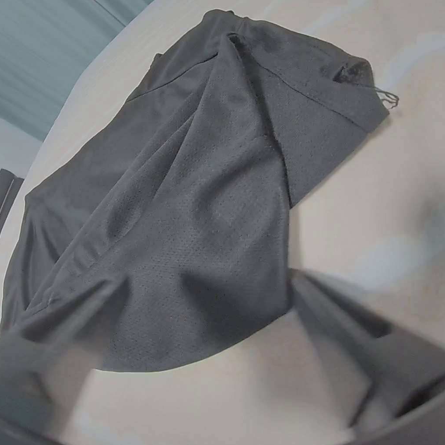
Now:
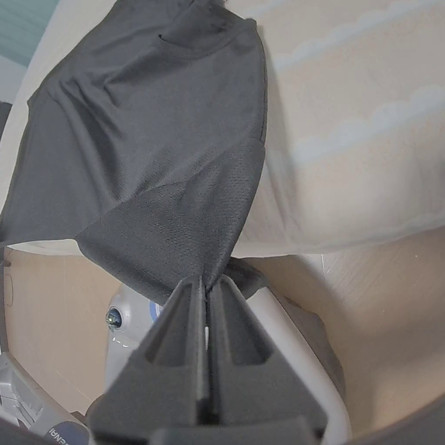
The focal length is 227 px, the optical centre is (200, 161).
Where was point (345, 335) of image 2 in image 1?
out of view
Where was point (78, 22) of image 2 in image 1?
[85, 113]
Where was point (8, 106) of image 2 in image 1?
[19, 184]
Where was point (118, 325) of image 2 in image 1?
out of view
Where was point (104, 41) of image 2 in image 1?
[109, 164]
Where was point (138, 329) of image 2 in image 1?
out of view
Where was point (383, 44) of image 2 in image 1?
out of view
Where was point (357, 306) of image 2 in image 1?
out of view
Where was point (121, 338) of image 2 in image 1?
out of view
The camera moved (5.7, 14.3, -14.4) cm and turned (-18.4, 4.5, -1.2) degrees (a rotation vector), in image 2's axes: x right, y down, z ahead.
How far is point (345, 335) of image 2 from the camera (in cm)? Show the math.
Same point in image 1: out of view, so can't triangulate
Depth ≈ 38.1 cm
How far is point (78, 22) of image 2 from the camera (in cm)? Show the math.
Same point in image 1: (85, 113)
Lens distortion: too large to triangulate
Depth ≈ 53.6 cm
